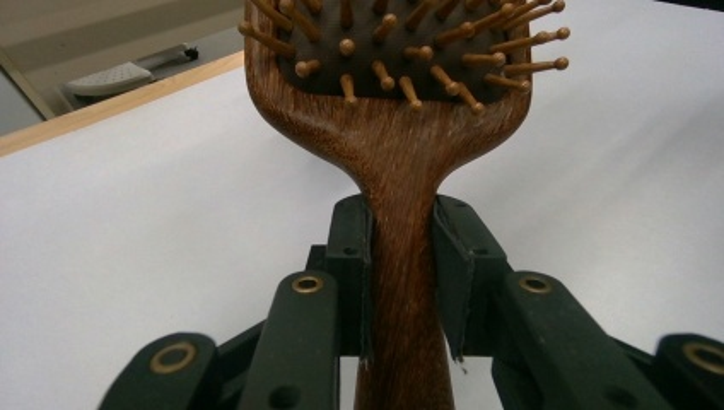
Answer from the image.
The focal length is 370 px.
How far from the camera would you say the spot at pixel (222,269) is? No need to be exact. ~21 cm
Camera distance of the spot at pixel (152,113)? No need to be exact. ~35 cm
which of the spot at pixel (482,53) and the spot at pixel (482,199) does the camera see from farther away the spot at pixel (482,199)
Estimate the camera's range to the spot at pixel (639,226). No need to be exact. ~21 cm
Compute the depth of the spot at pixel (499,335) in camera coordinates. No need to be exact. ~7 cm
Compute the depth of the spot at pixel (289,390) in camera coordinates. No need to be exact. ~5 cm
